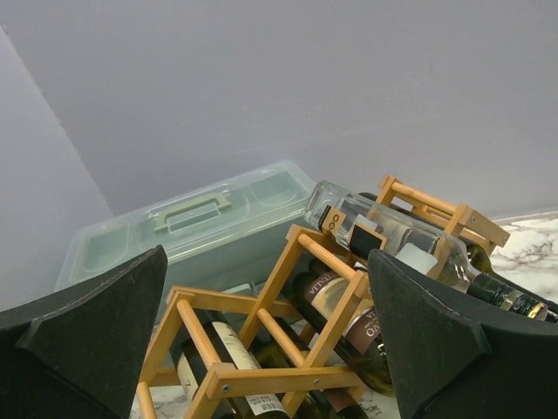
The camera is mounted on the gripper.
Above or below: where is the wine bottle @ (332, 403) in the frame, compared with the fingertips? below
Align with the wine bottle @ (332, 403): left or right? right
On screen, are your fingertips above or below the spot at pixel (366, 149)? below
